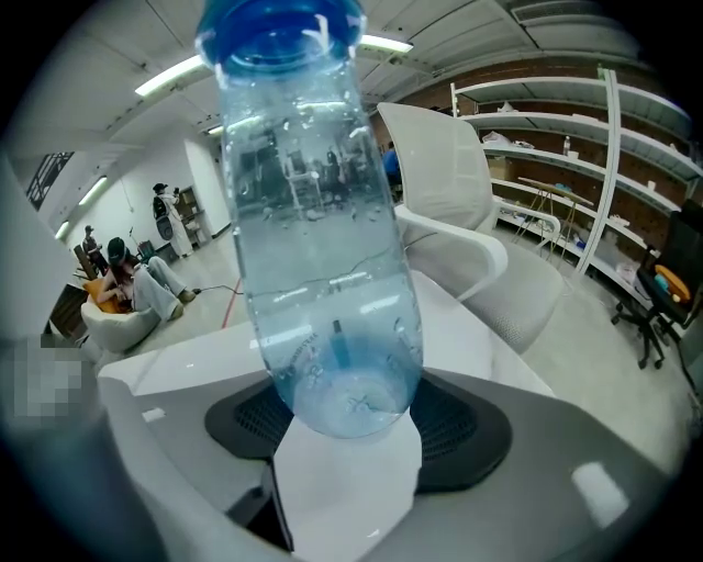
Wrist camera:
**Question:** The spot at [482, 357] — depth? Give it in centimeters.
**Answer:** 18.2 cm.

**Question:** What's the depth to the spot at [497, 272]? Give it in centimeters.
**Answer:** 18.7 cm.

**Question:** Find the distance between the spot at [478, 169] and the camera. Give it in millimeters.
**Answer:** 430 mm.

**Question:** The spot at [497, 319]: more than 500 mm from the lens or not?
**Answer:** No.

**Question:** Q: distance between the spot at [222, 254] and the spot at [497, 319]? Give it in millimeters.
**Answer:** 2828 mm.

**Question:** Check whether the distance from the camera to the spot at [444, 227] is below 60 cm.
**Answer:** Yes.

